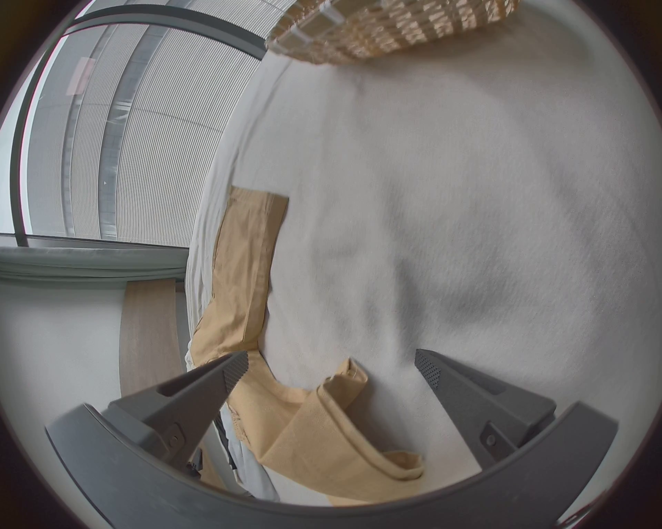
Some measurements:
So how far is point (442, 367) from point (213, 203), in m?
0.606
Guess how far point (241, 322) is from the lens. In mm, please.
226
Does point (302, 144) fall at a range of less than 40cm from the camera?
yes
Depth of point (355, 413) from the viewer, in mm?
107
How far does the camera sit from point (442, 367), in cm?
6.0
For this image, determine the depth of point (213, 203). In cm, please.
46.0
